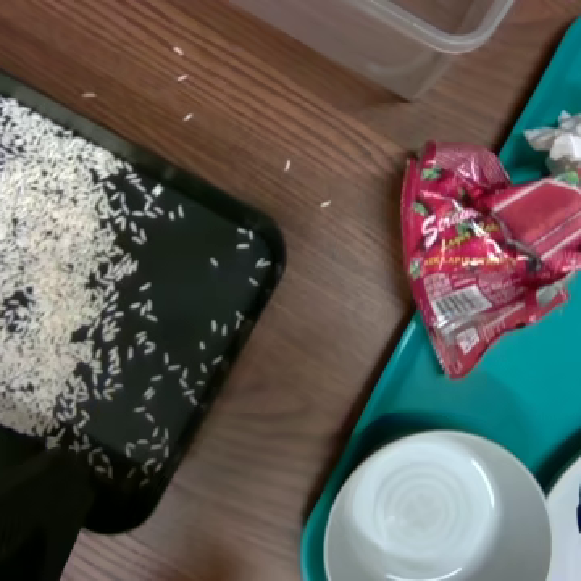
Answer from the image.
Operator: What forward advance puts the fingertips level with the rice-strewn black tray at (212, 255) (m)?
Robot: 0.213 m.
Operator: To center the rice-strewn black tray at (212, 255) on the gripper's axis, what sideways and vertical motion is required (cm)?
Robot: Left by 7.1 cm and down by 4.4 cm.
